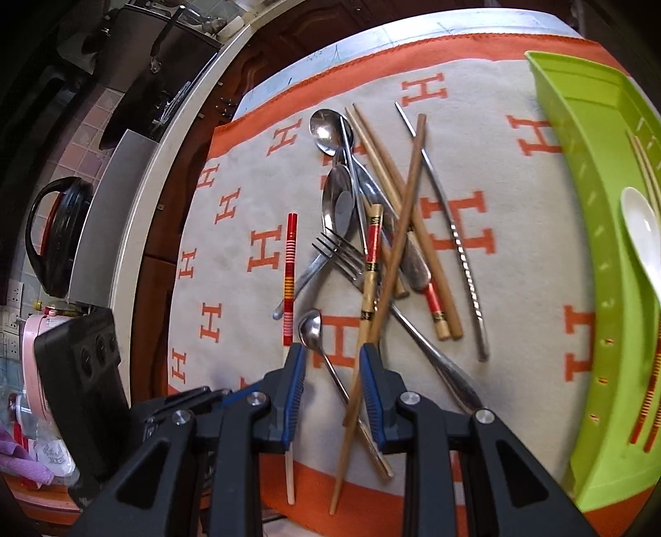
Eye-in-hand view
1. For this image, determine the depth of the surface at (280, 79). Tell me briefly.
Relative to the camera, the surface at (280, 79) sits at a depth of 34.6 centimetres.
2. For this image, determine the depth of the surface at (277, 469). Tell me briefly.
Relative to the camera, the surface at (277, 469) sits at a depth of 17.6 centimetres.
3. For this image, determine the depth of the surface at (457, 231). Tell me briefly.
Relative to the camera, the surface at (457, 231) sits at a depth of 14.2 centimetres.
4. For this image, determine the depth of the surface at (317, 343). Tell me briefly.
Relative to the camera, the surface at (317, 343) sits at a depth of 18.1 centimetres.
